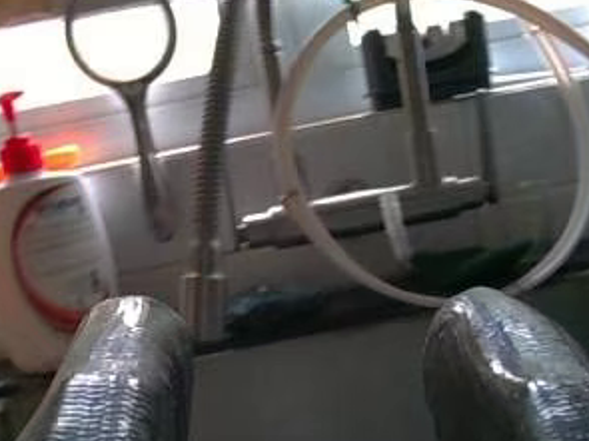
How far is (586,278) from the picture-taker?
563 mm

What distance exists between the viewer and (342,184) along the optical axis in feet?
1.937

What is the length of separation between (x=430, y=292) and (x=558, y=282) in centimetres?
9.4

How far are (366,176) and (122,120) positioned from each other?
18.7 centimetres

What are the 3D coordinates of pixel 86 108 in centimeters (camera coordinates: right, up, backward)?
(-15.8, 8.4, -60.0)

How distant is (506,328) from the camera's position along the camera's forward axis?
0.086 m

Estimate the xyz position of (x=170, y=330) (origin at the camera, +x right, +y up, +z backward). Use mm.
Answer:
(-15, -13, -93)

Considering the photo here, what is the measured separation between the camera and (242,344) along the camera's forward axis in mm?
536

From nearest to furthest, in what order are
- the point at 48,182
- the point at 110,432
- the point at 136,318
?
1. the point at 110,432
2. the point at 136,318
3. the point at 48,182

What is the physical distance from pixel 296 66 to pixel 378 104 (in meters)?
0.080

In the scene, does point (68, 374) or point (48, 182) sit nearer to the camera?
point (68, 374)

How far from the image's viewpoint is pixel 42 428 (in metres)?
0.065

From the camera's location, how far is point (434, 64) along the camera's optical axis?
1.993 feet

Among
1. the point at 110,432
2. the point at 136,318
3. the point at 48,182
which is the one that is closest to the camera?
the point at 110,432

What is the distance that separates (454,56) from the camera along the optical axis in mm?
606

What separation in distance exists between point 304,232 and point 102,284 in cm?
14.5

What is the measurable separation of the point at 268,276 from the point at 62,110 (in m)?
0.203

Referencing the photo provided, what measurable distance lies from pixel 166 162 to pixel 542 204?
0.900 ft

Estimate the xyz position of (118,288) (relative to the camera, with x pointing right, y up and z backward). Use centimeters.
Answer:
(-13.2, -5.1, -58.4)

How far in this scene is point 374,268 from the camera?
554 millimetres

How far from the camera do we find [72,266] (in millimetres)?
529

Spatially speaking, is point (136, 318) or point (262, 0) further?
point (262, 0)

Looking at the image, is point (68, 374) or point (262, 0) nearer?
point (68, 374)
